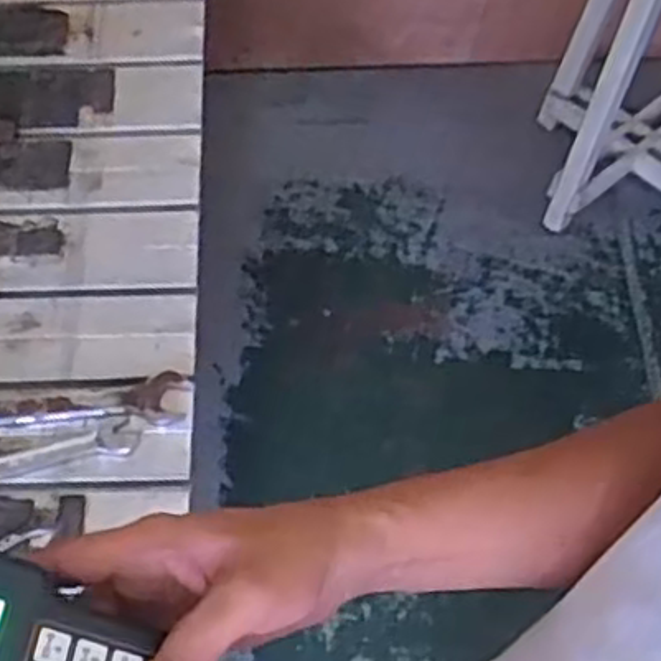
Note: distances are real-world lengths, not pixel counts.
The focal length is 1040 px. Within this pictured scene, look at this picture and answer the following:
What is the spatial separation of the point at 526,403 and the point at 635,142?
55.1cm

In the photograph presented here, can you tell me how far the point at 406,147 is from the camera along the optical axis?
2109 millimetres

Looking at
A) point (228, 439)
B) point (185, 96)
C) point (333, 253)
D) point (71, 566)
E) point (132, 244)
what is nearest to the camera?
point (71, 566)

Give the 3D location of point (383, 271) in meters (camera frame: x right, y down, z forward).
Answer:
(0.095, -0.106, 1.936)

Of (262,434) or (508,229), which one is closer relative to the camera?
(262,434)

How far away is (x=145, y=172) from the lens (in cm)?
106.0

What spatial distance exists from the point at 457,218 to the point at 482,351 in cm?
29.5

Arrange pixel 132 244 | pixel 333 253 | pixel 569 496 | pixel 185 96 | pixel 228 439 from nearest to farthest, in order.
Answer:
pixel 569 496 < pixel 132 244 < pixel 185 96 < pixel 228 439 < pixel 333 253

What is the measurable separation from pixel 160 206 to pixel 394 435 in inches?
33.82

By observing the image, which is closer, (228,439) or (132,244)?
(132,244)

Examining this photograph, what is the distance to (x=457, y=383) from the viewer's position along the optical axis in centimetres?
181.3

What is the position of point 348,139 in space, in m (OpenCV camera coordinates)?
(0.033, -0.373, 2.102)

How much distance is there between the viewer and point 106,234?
1.017 meters

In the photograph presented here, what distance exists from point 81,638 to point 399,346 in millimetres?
1458

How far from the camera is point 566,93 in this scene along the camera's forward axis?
6.702ft

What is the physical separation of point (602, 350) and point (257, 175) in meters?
0.717

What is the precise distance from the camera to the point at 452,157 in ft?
6.920

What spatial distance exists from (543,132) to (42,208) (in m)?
1.338

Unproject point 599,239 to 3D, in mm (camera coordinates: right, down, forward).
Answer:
(492, -162, 1981)

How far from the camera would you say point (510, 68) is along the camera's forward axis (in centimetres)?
218.7

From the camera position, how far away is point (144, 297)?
0.974m

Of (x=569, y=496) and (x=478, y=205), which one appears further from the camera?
(x=478, y=205)

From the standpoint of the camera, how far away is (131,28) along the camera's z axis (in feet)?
3.820
